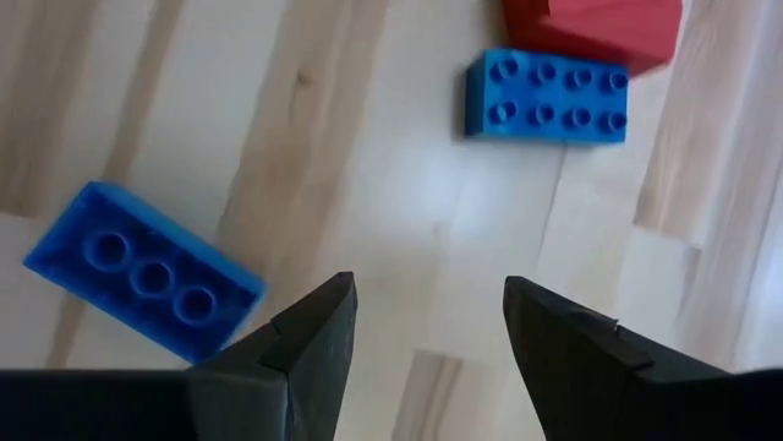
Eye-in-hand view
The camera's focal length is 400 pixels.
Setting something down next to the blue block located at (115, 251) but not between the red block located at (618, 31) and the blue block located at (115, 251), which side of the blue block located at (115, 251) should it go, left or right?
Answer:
Left.
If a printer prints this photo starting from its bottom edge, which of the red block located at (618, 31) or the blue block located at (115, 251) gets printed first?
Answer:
The blue block.
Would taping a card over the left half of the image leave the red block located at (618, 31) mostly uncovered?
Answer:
Yes.
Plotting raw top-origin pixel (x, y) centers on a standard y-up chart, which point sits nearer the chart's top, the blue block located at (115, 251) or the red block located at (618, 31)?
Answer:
The blue block.
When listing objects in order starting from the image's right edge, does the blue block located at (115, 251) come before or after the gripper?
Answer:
After.
